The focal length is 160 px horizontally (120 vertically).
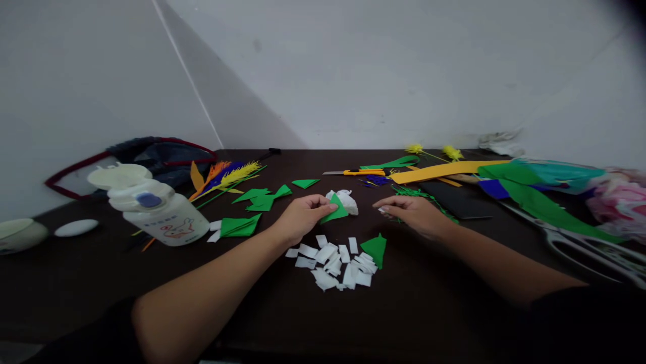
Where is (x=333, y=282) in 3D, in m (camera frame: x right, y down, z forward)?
(0.015, 0.188, 0.219)

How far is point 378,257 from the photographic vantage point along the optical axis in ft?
0.843

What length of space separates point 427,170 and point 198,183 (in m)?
0.720

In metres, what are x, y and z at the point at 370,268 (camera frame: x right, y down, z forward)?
(0.070, 0.173, 0.234)

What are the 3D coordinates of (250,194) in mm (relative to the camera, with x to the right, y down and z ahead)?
(-196, 50, 430)

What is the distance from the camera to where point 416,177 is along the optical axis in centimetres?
48.8

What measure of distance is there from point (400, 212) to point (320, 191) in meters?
0.226

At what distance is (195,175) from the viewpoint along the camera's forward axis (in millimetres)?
475

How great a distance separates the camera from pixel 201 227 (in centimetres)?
29.8

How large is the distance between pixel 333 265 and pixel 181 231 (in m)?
0.262

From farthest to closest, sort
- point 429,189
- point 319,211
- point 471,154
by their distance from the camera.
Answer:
1. point 471,154
2. point 429,189
3. point 319,211

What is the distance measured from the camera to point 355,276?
8.91 inches

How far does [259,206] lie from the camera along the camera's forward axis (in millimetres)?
381

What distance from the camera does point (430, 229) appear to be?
0.770 feet

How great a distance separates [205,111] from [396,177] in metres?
0.870

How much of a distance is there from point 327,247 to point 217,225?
0.785 feet

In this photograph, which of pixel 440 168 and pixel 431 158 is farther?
pixel 431 158

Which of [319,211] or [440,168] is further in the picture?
[440,168]

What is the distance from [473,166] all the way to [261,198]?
66.0 cm

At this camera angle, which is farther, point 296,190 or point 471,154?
point 471,154

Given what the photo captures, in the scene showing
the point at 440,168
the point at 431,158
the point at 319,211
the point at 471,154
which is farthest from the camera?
the point at 471,154

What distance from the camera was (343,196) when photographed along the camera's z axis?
1.316 ft

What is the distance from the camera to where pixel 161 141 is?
505 mm
